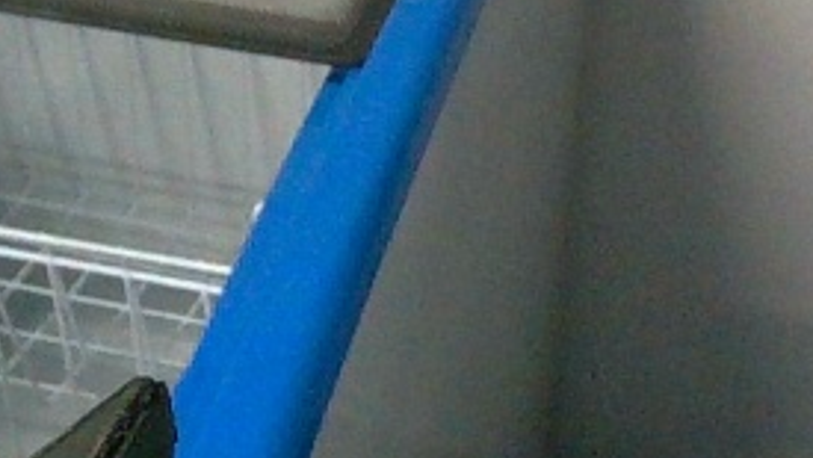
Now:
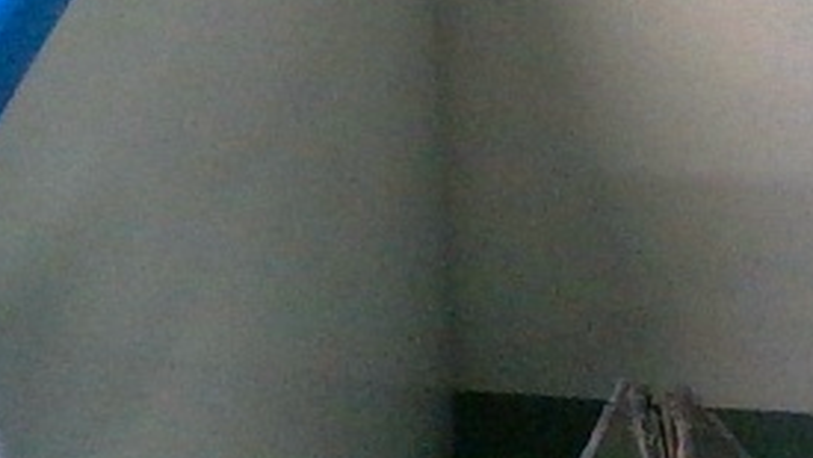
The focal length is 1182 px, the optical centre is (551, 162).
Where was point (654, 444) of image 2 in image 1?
on the gripper
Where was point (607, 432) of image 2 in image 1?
on the gripper
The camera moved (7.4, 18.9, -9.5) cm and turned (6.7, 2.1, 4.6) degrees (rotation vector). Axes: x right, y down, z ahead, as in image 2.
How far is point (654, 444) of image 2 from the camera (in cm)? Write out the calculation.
Same point in image 1: it moves with the camera, so can't triangulate
Depth ~ 8.7 cm
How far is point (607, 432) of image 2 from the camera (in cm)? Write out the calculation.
Same point in image 1: it moves with the camera, so can't triangulate
Depth ~ 8.7 cm
